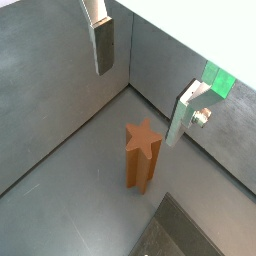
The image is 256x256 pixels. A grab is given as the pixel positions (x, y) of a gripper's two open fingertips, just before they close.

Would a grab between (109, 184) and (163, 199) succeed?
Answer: No

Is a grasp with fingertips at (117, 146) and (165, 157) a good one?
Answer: Yes

